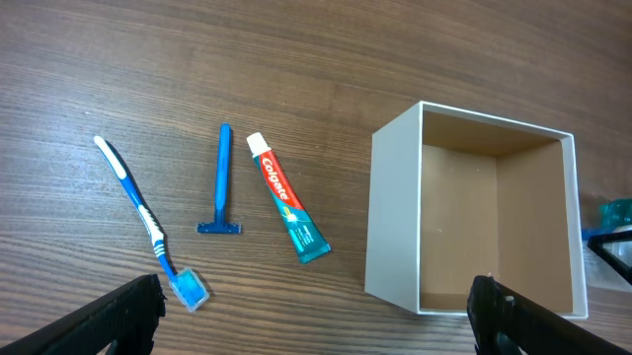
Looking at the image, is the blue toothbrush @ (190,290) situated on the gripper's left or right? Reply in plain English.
The blue toothbrush @ (190,290) is positioned to the gripper's left.
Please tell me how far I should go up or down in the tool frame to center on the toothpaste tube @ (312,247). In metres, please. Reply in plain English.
The up/down offset of the toothpaste tube @ (312,247) from the tool axis, in the gripper's frame, is 0.139 m down.
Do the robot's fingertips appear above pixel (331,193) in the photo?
No.
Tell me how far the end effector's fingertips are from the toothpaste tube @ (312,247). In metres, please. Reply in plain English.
The distance separating the toothpaste tube from the fingertips is 0.243 m.
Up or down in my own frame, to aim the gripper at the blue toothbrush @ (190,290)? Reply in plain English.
In the gripper's frame, pointing straight at the blue toothbrush @ (190,290) requires the gripper to move down.
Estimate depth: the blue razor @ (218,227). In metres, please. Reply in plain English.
The z-distance from the camera to the blue razor @ (218,227) is 0.316 m.
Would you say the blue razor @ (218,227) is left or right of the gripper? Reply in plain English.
Horizontally, the blue razor @ (218,227) is offset from the gripper to the left.
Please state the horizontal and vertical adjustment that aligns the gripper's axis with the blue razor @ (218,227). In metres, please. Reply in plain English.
Aligning the claw with the blue razor @ (218,227) in the gripper's own frame takes 0.096 m left and 0.110 m down.
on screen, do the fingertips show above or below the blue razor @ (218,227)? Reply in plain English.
The fingertips appear below the blue razor @ (218,227) in the picture.
